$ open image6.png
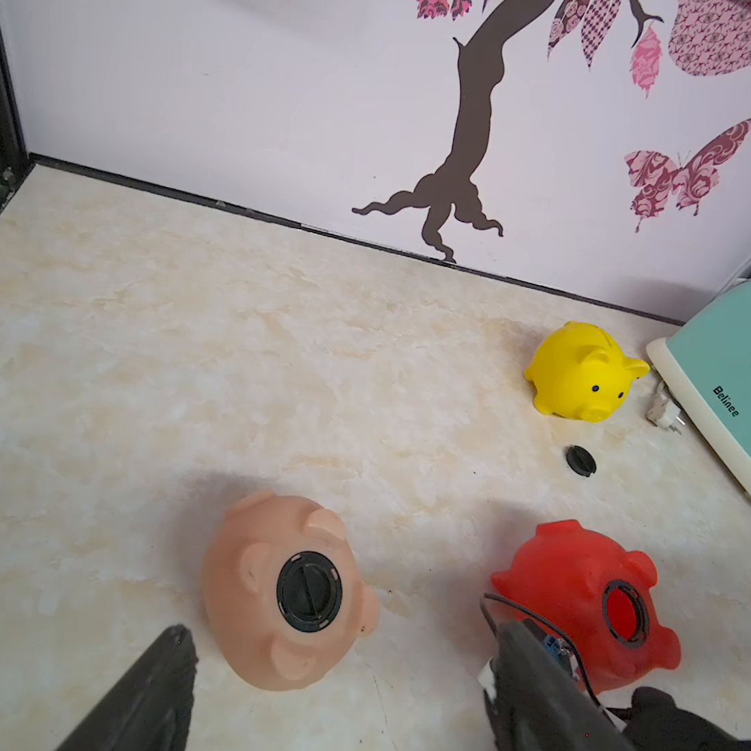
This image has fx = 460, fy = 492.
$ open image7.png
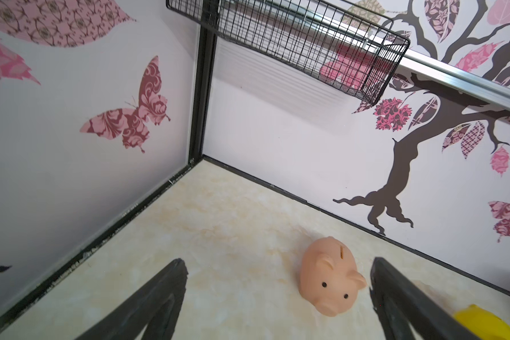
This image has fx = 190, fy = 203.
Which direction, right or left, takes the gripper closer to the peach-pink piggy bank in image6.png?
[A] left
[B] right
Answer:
A
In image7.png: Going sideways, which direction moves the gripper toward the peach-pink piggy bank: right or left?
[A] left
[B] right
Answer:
B
